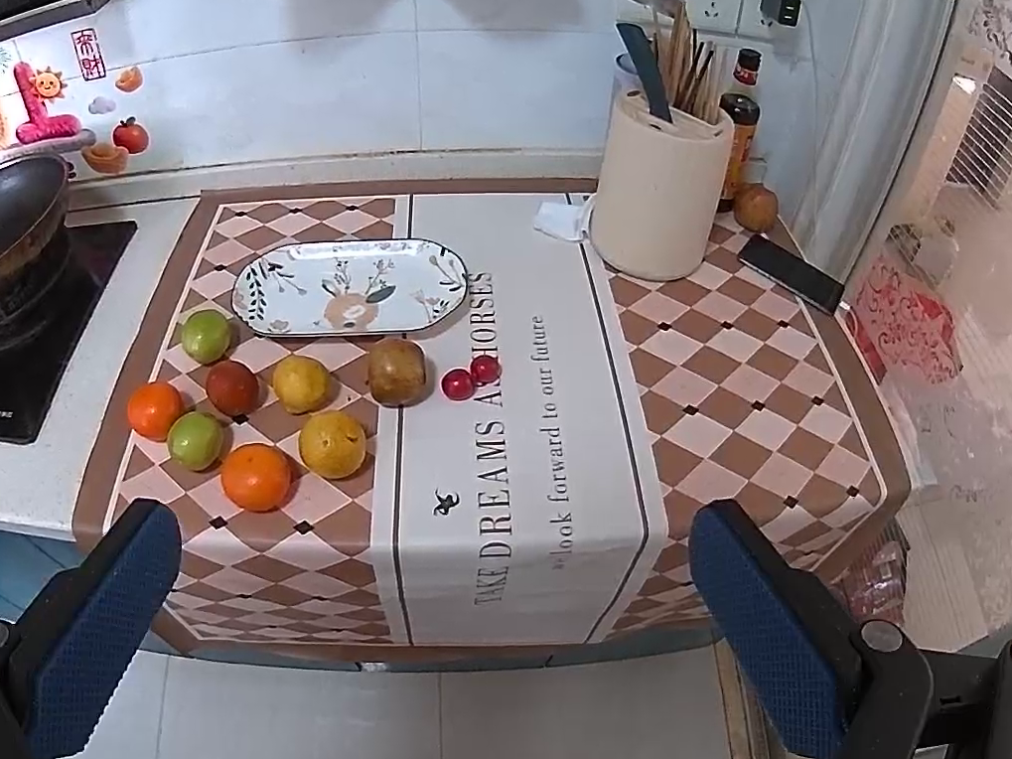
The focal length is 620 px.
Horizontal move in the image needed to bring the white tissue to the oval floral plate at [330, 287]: left.
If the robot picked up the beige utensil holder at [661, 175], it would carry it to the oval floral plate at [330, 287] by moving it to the left in the frame.
